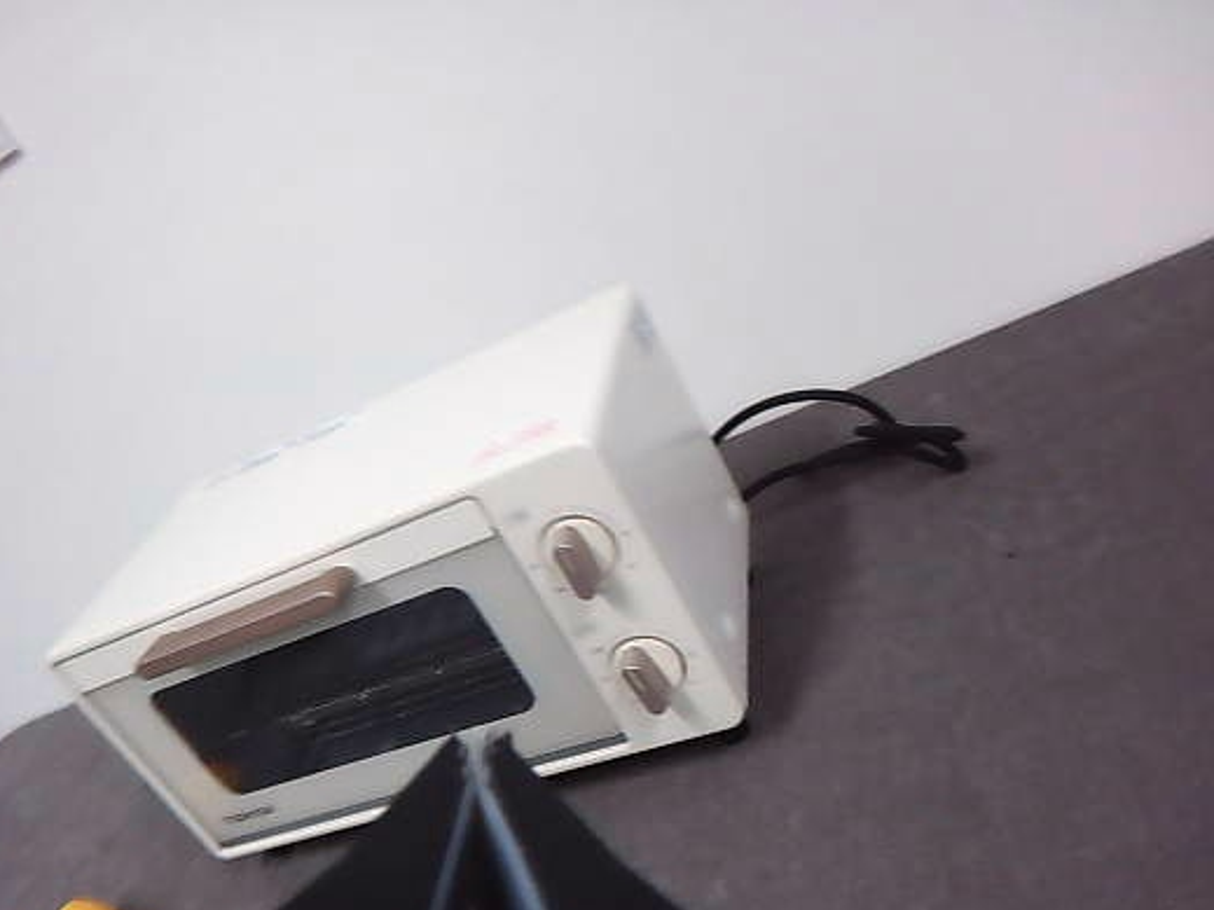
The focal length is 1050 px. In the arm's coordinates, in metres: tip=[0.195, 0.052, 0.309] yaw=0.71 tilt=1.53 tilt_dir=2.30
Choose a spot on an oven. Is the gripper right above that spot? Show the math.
Oven: at (422, 635)
Spot straight below the gripper: below the image
Gap right in the image ≈ -0.108 m
Gap up in the image ≈ 0.380 m
Image right, in the arm's axes = (cos(yaw), sin(yaw)) = (cos(0.71), sin(0.71)) = (0.758, 0.652)
Image up, in the arm's axes = (-sin(yaw), cos(yaw)) = (-0.652, 0.758)
Move = gap right × image right + gap up × image up = -0.108 × (0.758, 0.652) + 0.380 × (-0.652, 0.758) = (-0.330, 0.218) m
Target = tip + move = (0.195, 0.052) + (-0.330, 0.218) = (-0.135, 0.270) m
Length of the move = √((-0.330)² + 0.218²) = 0.396 m
Lined up (within 0.02 m)? 0.396 ≥ 0.02, so no
